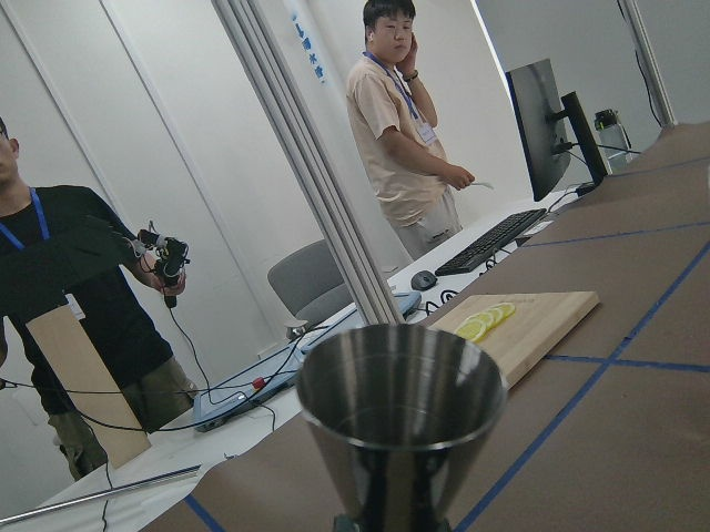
Estimate depth: the spot at pixel 173,100. about 2.63 metres
Which of these two is further from the camera: the spot at pixel 655,165, the spot at pixel 500,246? the spot at pixel 500,246
Work out how far the spot at pixel 495,323 is from the spot at pixel 173,100. about 2.39 metres
Is it the case that the spot at pixel 495,323 is closer to the camera than the spot at pixel 660,159? yes
Estimate the camera's range to the spot at pixel 87,494. about 1.03 metres
is the camera less than 1.7 metres away from the spot at pixel 172,440 yes
